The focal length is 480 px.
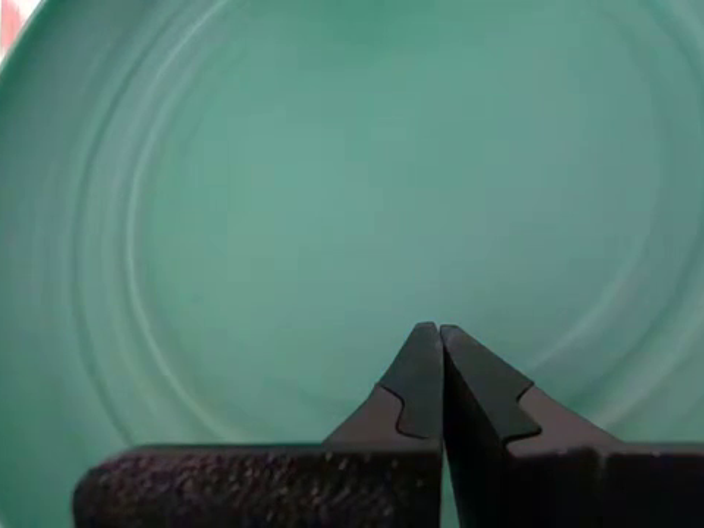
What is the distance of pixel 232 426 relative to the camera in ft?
0.44

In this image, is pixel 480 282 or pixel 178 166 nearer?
pixel 480 282

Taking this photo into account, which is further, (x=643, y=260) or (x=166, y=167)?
(x=166, y=167)

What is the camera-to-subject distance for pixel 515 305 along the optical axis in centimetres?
12.0

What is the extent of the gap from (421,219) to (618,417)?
73 mm

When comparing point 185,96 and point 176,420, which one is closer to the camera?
point 176,420

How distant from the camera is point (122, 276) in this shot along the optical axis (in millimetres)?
160

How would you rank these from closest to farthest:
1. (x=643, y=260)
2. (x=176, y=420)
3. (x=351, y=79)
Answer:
(x=643, y=260), (x=176, y=420), (x=351, y=79)

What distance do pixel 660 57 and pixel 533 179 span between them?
51mm

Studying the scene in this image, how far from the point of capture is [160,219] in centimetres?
16.6

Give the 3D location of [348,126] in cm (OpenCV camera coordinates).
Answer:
(-0.1, -4.6, 16.1)

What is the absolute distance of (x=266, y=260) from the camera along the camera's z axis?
151mm

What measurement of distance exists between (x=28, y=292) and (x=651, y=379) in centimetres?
17.6

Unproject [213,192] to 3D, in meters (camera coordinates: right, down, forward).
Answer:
(-0.046, -0.024, 0.166)

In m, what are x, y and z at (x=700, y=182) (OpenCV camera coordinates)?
(0.089, -0.021, 0.113)

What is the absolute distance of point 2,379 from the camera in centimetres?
13.8

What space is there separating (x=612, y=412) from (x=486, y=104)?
0.10 m

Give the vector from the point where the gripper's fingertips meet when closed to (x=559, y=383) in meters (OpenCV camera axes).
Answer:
(0.029, 0.010, 0.004)

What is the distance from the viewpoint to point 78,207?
0.549 feet

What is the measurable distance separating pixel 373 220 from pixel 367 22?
0.256 ft

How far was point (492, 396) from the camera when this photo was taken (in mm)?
68

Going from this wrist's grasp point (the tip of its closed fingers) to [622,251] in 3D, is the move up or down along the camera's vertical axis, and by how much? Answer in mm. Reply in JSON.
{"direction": "up", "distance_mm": 22}

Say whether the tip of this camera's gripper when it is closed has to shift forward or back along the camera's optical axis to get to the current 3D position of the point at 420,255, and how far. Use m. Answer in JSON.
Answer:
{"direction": "forward", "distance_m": 0.027}

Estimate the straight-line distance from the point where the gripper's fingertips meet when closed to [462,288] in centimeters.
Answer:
2.5

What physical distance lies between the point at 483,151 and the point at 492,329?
5.5 centimetres

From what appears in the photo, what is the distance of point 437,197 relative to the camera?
140 mm

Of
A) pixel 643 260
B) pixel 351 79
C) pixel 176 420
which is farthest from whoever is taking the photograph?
pixel 351 79
